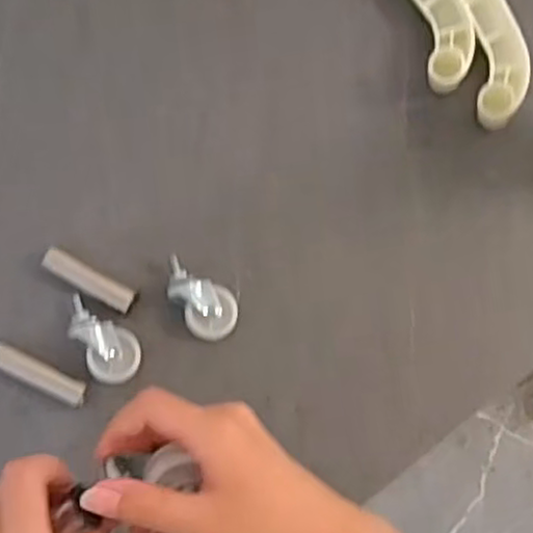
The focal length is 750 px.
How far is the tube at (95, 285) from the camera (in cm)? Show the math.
Opposite edges: (42, 256), (133, 305)
Actual size ≈ 7.8 cm
Apparent size = √((133 − 42)² + (305 − 256)²) = 103 px
Distance = focal length × actual size / apparent size = 750 × 7.8 / 103 = 56.8 cm
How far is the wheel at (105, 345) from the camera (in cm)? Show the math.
Opposite edges: (68, 326), (137, 373)
Actual size ≈ 6.2 cm
Apparent size = √((137 − 68)² + (373 − 326)²) = 83 px
Distance = focal length × actual size / apparent size = 750 × 6.2 / 83 = 56.0 cm
